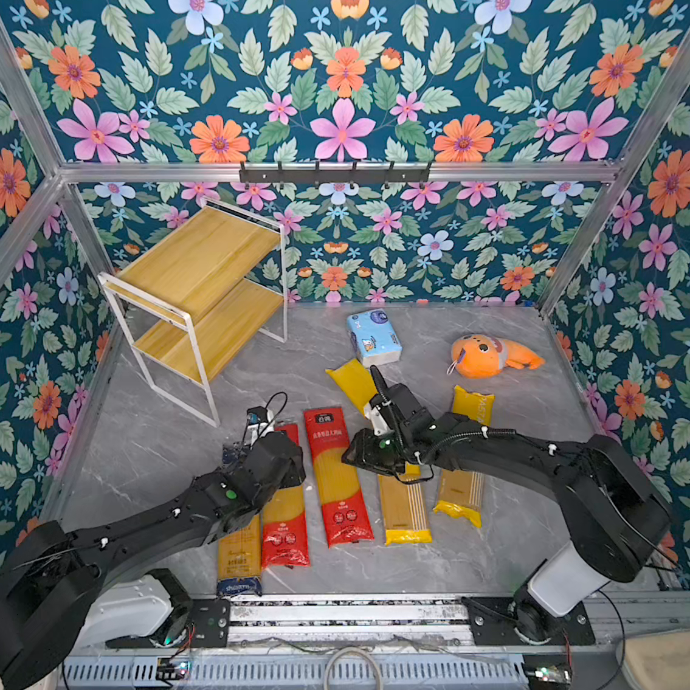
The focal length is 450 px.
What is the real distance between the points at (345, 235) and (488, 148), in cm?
35.9
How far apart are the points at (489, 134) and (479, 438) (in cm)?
64.1
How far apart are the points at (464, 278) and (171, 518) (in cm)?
96.6
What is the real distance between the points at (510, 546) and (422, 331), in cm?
54.1
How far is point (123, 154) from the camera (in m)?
0.93
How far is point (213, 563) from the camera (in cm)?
82.4
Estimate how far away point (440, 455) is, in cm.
65.7
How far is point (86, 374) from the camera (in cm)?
112.3
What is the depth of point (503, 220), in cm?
106.5
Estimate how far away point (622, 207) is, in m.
0.97
